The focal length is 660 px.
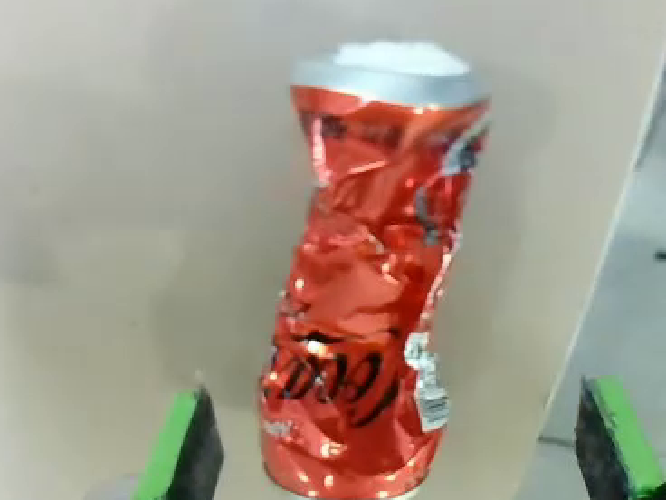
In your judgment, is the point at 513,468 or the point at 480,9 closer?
the point at 480,9

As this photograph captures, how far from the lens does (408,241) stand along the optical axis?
0.513 feet

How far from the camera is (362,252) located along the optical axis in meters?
0.16

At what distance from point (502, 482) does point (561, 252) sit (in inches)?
3.60

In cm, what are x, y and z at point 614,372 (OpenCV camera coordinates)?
(56.8, 25.5, 124.0)

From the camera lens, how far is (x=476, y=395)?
0.718ft

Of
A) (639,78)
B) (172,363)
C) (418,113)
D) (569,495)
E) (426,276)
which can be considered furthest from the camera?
(569,495)

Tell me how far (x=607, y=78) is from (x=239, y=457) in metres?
0.18

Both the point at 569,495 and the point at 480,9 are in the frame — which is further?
the point at 569,495

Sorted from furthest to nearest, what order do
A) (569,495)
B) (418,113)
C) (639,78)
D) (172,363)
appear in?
1. (569,495)
2. (172,363)
3. (639,78)
4. (418,113)

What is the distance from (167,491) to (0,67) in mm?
141

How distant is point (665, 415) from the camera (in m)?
1.28

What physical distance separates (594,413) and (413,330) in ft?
0.19

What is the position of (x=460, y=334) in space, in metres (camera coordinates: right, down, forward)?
(0.041, 0.028, 0.212)

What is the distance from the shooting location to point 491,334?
212 millimetres

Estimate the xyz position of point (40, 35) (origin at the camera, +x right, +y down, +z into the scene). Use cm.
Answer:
(-8.9, -6.3, 17.8)

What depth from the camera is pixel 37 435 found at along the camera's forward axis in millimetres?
219

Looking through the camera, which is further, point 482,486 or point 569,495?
point 569,495

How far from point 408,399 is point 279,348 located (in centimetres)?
3.7

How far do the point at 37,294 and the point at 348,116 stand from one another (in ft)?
0.41

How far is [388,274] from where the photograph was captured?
0.16m

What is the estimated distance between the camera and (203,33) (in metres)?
0.18

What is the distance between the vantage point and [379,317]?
16.2cm
